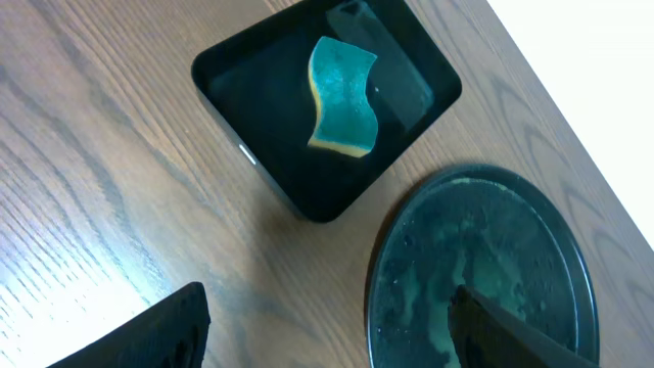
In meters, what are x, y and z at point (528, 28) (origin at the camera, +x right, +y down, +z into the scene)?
(0.305, -0.241, 0.503)

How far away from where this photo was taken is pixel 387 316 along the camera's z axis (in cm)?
34.2

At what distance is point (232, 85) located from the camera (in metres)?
0.33

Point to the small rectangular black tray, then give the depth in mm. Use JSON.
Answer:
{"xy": [250, 102], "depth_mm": 330}

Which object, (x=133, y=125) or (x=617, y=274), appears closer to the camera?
(x=133, y=125)

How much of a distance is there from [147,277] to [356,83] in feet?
0.87

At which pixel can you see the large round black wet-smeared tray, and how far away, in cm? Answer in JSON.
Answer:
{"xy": [491, 255], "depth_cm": 41.3}

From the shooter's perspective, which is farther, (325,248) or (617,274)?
(617,274)

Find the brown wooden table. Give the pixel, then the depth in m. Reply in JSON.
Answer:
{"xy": [92, 175], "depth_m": 0.265}

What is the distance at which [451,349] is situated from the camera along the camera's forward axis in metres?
0.36

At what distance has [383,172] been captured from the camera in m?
0.38

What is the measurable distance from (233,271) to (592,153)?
59.4cm

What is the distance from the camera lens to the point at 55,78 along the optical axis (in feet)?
0.88

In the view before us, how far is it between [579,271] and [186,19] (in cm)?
57.7

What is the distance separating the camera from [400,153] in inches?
14.64

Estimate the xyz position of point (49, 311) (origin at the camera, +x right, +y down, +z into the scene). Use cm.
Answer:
(-20.4, 9.2, 23.9)

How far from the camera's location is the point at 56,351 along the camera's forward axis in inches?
9.31

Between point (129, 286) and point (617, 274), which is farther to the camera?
point (617, 274)

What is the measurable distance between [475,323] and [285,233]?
0.25 meters

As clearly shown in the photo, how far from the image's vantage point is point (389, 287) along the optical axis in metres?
0.35
